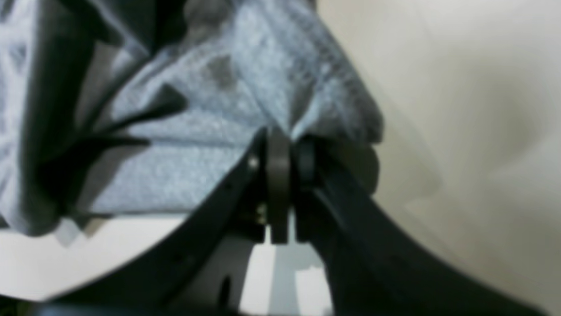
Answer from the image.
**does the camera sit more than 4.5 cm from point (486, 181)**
yep

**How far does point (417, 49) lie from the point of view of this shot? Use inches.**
roughly 4.4 in

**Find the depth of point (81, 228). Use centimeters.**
roughly 21.7 cm

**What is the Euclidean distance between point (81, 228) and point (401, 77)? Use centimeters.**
roughly 24.6 cm

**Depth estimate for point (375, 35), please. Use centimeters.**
roughly 11.9 cm

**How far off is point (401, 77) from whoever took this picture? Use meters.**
roughly 0.116 m

